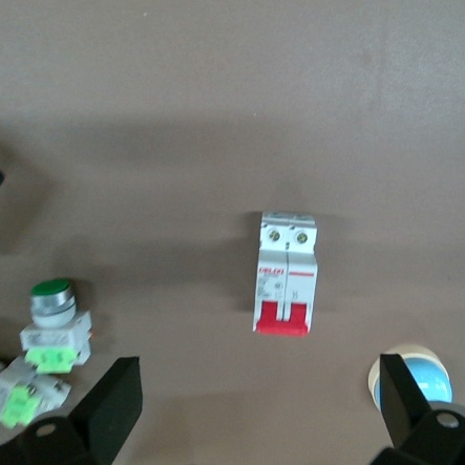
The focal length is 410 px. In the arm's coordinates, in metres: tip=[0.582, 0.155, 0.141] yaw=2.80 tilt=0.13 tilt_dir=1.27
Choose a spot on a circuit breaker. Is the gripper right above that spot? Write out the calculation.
Circuit breaker: pixel (287, 273)
Spot straight below the gripper: (266, 280)
Gap right in the image ≈ 0.013 m
Gap up in the image ≈ 0.003 m
Image right, in the arm's axes = (cos(yaw), sin(yaw)) = (cos(2.80), sin(2.80)) = (-0.942, 0.335)
Image up, in the arm's axes = (-sin(yaw), cos(yaw)) = (-0.335, -0.942)
Move = gap right * image right + gap up * image up = 0.013 * (-0.942, 0.335) + 0.003 * (-0.335, -0.942) = (-0.013, 0.002) m
Goal = tip + move = (0.582, 0.155) + (-0.013, 0.002) = (0.569, 0.157) m
Length of the move = sqrt((-0.013)^2 + 0.002^2) = 0.013 m
Lined up (within 0.02 m)? 0.013 < 0.02, so yes
